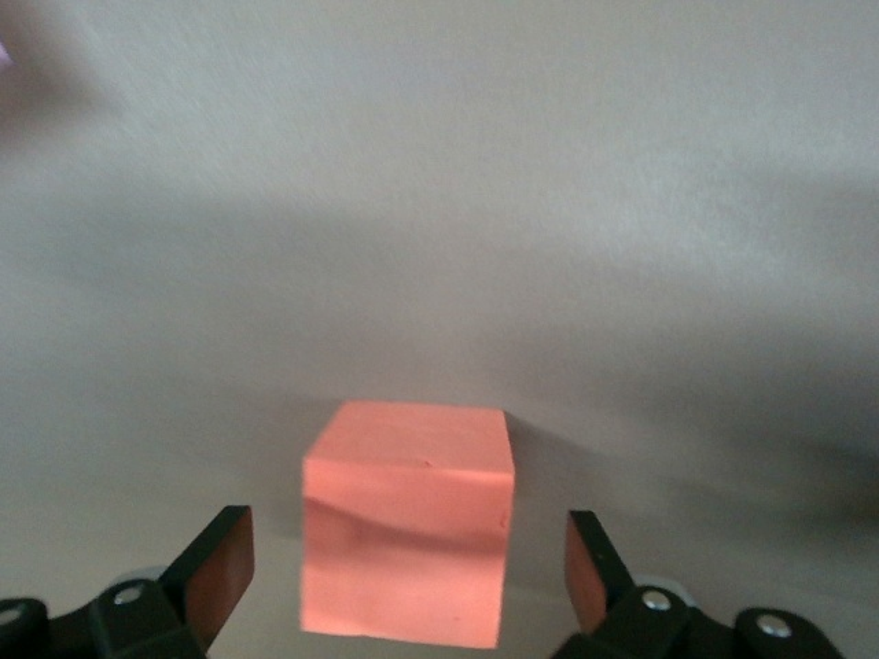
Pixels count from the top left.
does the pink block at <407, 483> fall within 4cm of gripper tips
yes
